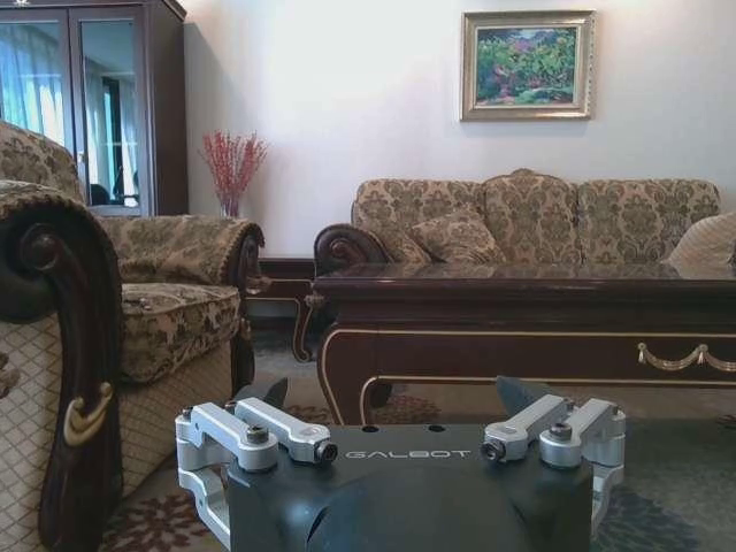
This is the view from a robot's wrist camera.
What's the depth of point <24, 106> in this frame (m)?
approximately 2.78 metres

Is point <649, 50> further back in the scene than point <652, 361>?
yep

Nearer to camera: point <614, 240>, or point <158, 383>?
point <158, 383>

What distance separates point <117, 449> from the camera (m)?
approximately 0.93 metres

